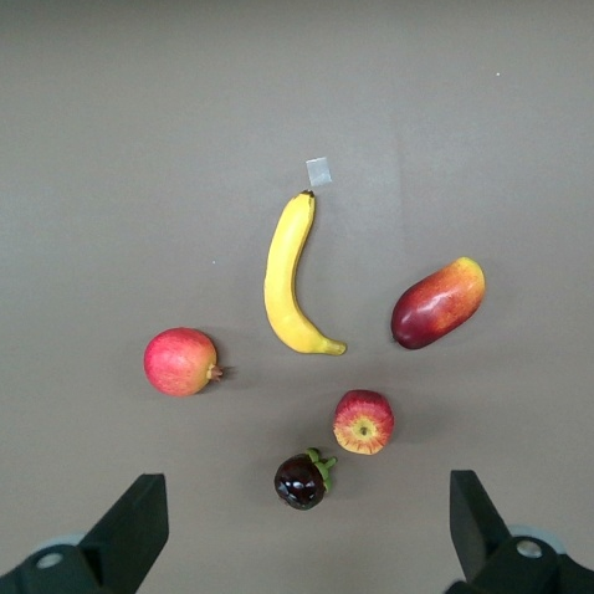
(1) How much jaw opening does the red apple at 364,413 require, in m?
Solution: about 0.065 m
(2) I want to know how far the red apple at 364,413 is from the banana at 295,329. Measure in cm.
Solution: about 11.9 cm
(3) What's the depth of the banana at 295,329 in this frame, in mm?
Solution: about 541 mm
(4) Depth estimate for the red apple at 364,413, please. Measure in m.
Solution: about 0.521 m
